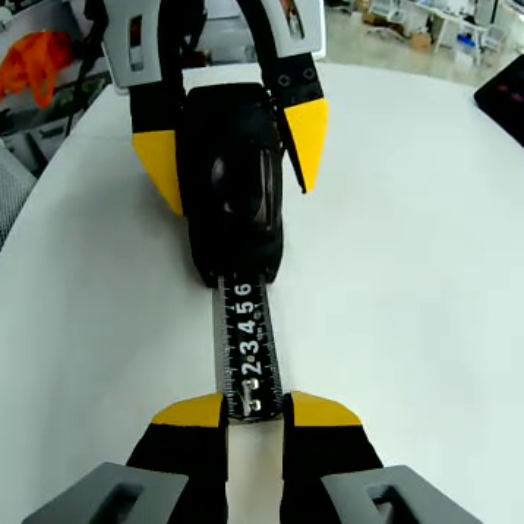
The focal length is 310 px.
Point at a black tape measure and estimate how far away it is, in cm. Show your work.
Pixel: (248, 347)
Edges: (222, 350), (273, 347)
Apparent size = √((273 - 222)² + (350 - 347)²) = 51 px
Actual size ≈ 2.3 cm
Distance from the camera = focal length · actual size / apparent size = 310 · 2.3 / 51 = 14.0 cm
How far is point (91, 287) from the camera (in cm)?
17.2
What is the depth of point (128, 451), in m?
0.11
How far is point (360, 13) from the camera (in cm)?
313.4
